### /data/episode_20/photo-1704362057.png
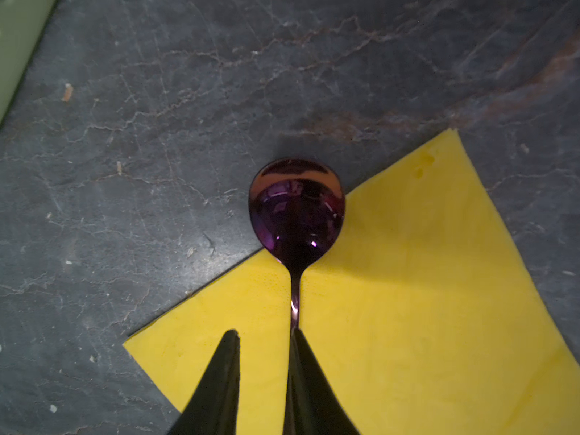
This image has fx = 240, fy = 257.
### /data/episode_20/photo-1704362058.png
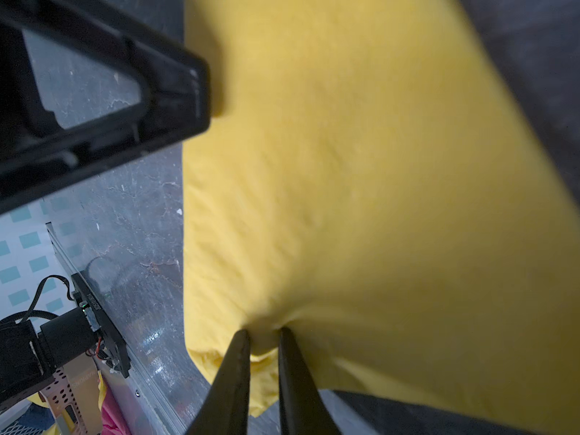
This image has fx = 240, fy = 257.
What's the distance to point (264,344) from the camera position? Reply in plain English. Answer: The camera is 9.3 cm from point (264,344).
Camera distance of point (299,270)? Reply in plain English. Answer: It's about 7.5 cm away.
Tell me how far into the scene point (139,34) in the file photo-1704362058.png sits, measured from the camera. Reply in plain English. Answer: Roughly 4.4 cm.
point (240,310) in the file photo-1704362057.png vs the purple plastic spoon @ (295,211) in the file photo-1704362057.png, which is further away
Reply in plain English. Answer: That would be point (240,310) in the file photo-1704362057.png.
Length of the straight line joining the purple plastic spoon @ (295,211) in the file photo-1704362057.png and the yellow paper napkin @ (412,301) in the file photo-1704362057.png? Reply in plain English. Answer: I get 7.3 cm.
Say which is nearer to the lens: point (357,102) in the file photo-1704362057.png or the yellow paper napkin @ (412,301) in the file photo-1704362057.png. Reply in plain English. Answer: Point (357,102) in the file photo-1704362057.png is closer.
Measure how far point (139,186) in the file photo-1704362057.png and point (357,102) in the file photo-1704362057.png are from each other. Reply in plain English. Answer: Roughly 10.9 cm in a straight line.
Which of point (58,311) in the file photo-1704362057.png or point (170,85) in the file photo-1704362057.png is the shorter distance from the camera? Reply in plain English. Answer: point (170,85) in the file photo-1704362057.png
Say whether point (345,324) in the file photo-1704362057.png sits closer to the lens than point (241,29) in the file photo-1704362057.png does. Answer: No.
